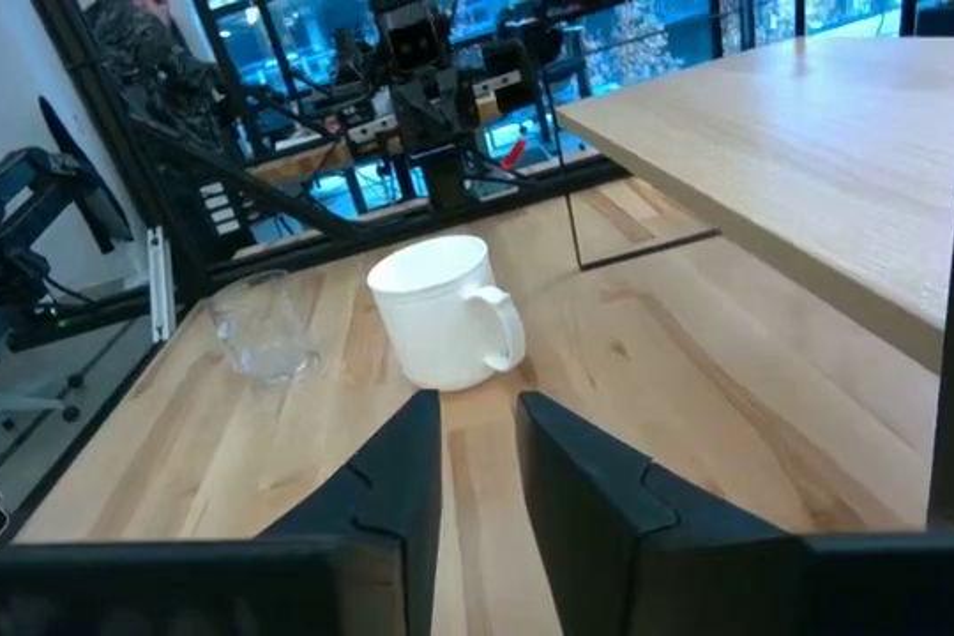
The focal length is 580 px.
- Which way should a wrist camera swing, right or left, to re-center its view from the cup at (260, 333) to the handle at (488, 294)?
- Right.
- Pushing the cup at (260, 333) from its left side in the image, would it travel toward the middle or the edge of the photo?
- The middle.
